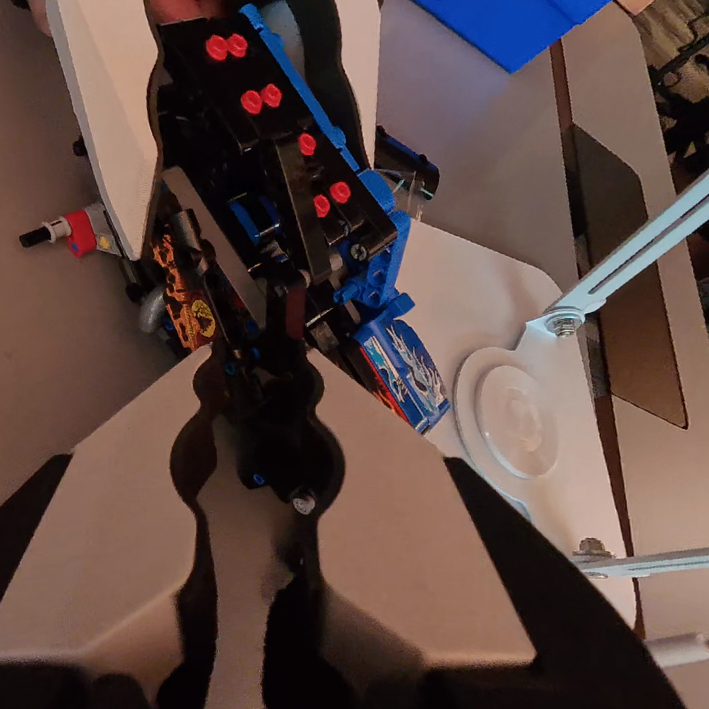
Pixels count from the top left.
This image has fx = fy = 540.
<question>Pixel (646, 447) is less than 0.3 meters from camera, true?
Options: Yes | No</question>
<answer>No</answer>
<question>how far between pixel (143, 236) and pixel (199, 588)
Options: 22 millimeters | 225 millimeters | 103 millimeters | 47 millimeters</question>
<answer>103 millimeters</answer>
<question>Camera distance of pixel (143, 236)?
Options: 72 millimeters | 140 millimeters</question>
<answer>140 millimeters</answer>
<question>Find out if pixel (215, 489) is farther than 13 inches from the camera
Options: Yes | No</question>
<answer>No</answer>
